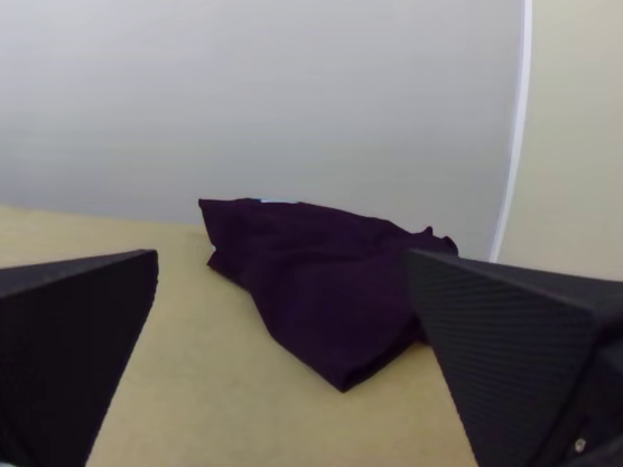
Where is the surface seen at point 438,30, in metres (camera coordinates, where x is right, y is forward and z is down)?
(0.232, 0.585, -0.347)

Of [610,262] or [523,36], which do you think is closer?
[610,262]

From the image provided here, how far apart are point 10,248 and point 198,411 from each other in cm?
34.8

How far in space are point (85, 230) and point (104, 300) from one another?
483 millimetres

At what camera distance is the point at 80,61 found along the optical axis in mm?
507

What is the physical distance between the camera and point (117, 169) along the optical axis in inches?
23.05

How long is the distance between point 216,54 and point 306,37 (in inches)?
5.82

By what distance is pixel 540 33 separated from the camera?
22.28 inches

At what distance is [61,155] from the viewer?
0.56 meters

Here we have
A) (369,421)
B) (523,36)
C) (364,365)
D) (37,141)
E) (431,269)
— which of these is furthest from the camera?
(523,36)

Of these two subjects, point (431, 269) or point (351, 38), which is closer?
point (431, 269)

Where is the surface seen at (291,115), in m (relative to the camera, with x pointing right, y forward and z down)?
(-0.031, 0.603, -0.190)

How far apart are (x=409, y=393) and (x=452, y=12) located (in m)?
0.62

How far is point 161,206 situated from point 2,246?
0.29 m

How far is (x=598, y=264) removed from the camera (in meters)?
0.50

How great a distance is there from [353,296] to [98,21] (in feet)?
1.88

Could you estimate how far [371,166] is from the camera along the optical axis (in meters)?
0.66

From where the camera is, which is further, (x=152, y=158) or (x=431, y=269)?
(x=152, y=158)

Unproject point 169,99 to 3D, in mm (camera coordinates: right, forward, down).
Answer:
(-228, 560, -211)

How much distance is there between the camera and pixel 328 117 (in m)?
0.61

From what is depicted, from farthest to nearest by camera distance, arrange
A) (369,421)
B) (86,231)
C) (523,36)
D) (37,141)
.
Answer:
1. (523,36)
2. (37,141)
3. (86,231)
4. (369,421)

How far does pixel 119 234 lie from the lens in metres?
0.48

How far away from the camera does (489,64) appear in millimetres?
624
